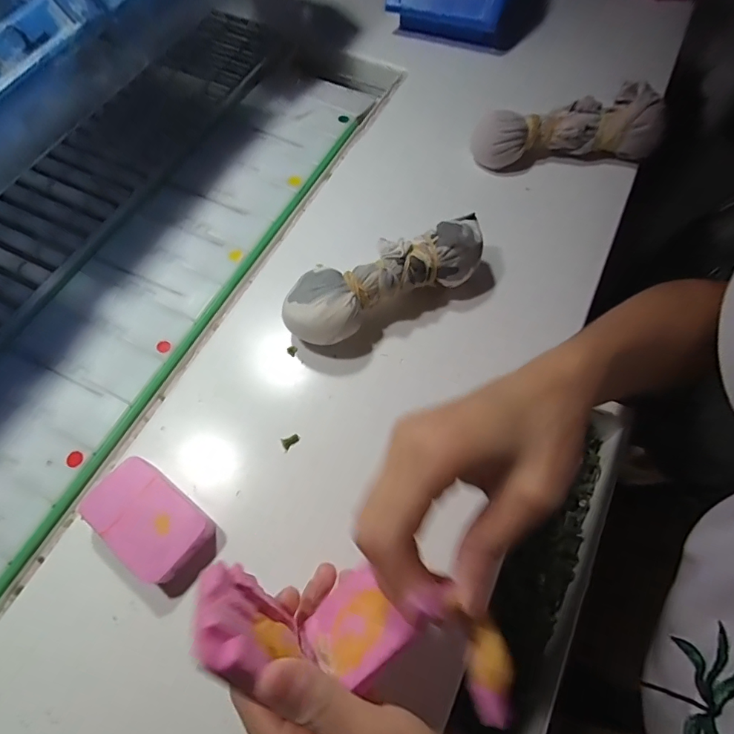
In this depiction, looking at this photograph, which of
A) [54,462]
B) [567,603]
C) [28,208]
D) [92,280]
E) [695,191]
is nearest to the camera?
[54,462]

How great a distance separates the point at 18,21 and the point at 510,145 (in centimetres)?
35.3

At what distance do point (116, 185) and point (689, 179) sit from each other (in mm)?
770

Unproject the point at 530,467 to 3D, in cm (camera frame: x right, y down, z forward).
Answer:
(6.1, 3.8, 16.0)

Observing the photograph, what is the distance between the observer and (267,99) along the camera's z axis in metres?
0.462

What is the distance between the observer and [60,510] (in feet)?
0.886

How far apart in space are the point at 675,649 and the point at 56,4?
1.680 feet

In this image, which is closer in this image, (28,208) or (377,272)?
(377,272)

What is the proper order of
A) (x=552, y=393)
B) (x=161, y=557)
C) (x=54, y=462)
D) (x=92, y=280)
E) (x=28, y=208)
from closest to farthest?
(x=552, y=393) → (x=161, y=557) → (x=54, y=462) → (x=92, y=280) → (x=28, y=208)

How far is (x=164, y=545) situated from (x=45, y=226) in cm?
31.2

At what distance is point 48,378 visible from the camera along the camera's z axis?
30.8cm

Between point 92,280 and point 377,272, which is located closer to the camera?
point 377,272

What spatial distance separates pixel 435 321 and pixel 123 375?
0.779 ft

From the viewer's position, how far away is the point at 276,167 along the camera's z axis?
1.349 ft

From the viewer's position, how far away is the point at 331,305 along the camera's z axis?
0.299 m

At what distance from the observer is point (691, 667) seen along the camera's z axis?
22.5cm

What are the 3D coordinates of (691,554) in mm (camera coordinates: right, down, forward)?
(185, 108, 245)

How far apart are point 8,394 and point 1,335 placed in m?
0.060

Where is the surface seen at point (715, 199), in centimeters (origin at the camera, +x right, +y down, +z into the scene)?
(54.4, -25.9, 70.4)

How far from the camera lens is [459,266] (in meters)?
0.328

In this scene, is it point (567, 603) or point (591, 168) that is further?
point (591, 168)

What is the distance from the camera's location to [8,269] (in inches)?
14.21

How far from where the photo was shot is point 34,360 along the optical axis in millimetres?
315
